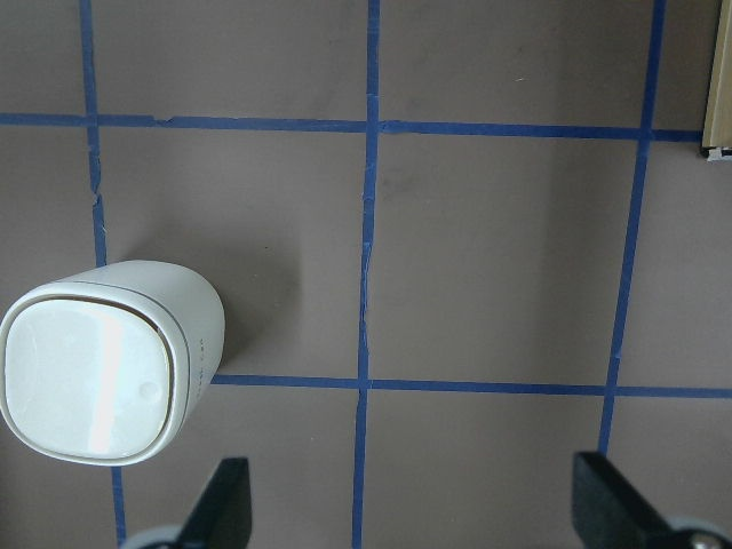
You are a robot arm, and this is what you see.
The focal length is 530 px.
[INFO] pixel (x=633, y=100) vs pixel (x=339, y=472) farther: pixel (x=339, y=472)
[INFO] camera depth of pixel (x=471, y=204) (centimetres): 47.0
[INFO] camera range to pixel (x=653, y=109) (centimetres): 45.2
[INFO] depth reading for pixel (x=64, y=271) (centimetres): 48.4
[INFO] pixel (x=511, y=106) distance from viewpoint (centimetres): 45.3
[INFO] pixel (x=572, y=165) z distance from camera (centimetres): 46.3
